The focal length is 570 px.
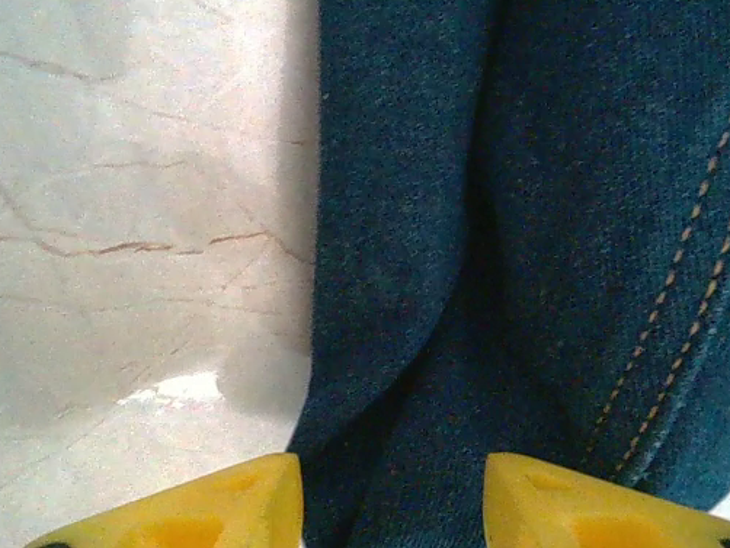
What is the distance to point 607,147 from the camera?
0.09m

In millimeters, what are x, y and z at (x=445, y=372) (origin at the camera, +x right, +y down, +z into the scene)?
(16, 19, 109)

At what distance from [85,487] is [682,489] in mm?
109

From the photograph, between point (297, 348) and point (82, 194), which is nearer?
point (82, 194)

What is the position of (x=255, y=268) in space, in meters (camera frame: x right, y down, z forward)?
(-0.020, -0.001, 0.107)

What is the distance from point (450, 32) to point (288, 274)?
5.2cm

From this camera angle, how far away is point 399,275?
0.341ft

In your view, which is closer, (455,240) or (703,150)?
(703,150)

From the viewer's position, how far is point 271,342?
114 millimetres

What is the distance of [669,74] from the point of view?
0.283 feet

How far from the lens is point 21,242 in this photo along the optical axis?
8.7 cm

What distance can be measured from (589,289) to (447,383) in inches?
1.24

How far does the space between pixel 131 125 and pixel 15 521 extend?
72 mm

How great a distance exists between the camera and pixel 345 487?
104mm

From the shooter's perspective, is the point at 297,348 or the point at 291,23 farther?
the point at 297,348

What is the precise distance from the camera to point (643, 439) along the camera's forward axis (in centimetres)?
9.3

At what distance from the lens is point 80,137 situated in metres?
0.09

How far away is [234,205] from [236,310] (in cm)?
2.0

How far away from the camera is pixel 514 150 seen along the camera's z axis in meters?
0.10

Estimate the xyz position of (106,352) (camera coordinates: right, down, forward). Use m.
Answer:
(-0.044, 0.013, 0.099)

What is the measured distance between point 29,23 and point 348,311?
0.07 meters
